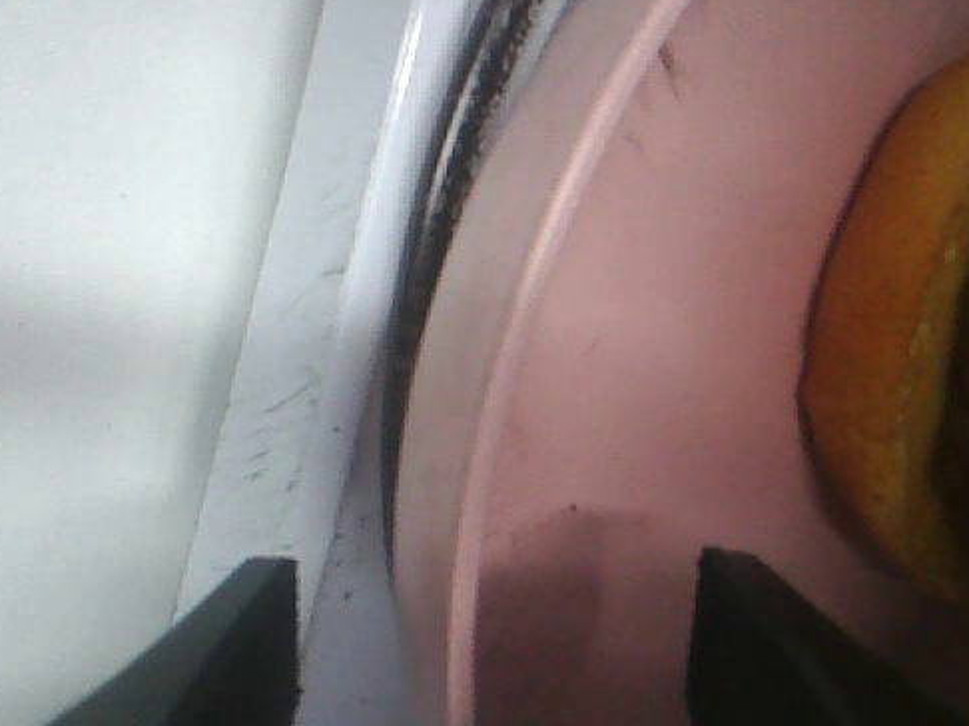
**Question:** 100 millimeters forward along the gripper axis — would that still leave it short of the burger at pixel (968,381)? Yes or no?
**Answer:** No.

**Question:** 20 millimeters forward along the gripper axis — would that still leave it short of the pink plate at pixel (601,431)? Yes or no?
**Answer:** Yes.

**Question:** What planar move lines the claw up with the burger at pixel (968,381), no forward motion, in mm?
**Answer:** 73 millimeters right and 15 millimeters up in the gripper's frame.

